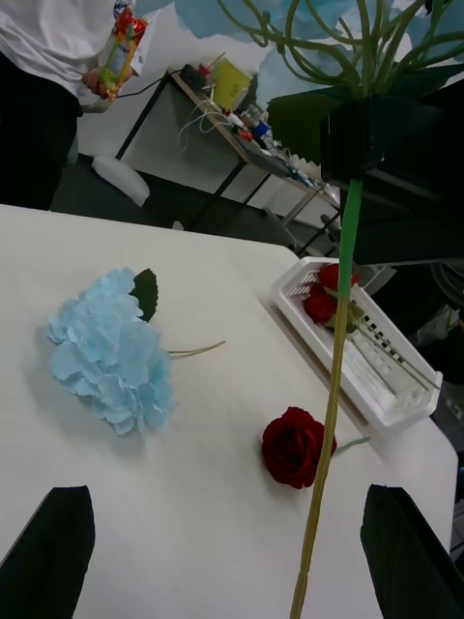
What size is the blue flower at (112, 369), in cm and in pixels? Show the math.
Actual span ≈ 14.6 cm
Edges: (80, 295), (138, 429)
Span in the image = √((138 - 80)² + (429 - 295)²) = 146 px
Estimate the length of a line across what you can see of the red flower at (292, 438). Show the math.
Actual span ≈ 9.1 cm
Edges: (282, 483), (300, 409)
Span in the image = √((300 - 282)² + (483 - 409)²) = 76 px
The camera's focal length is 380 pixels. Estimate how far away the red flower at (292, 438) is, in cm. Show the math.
Depth = focal length · actual span / span in the image = 380 · 9.1 / 76 = 45.5 cm
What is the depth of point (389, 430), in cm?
67.6
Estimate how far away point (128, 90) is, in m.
2.055
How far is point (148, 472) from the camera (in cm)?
35.6
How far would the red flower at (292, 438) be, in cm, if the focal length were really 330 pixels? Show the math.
Depth = focal length · actual span / span in the image = 330 · 9.1 / 76 = 39.5 cm
